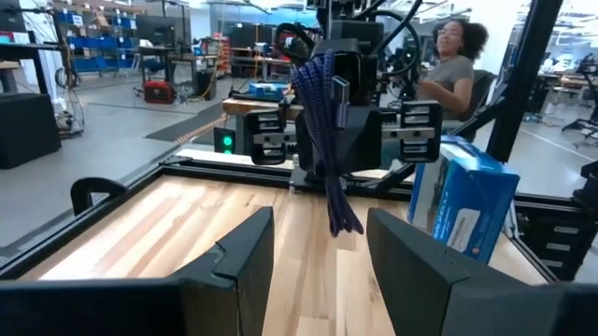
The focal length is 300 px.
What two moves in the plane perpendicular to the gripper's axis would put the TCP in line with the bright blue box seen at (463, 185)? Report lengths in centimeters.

Right: 20 centimetres, down: 9 centimetres

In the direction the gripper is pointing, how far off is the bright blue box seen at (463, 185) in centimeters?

Approximately 26 centimetres

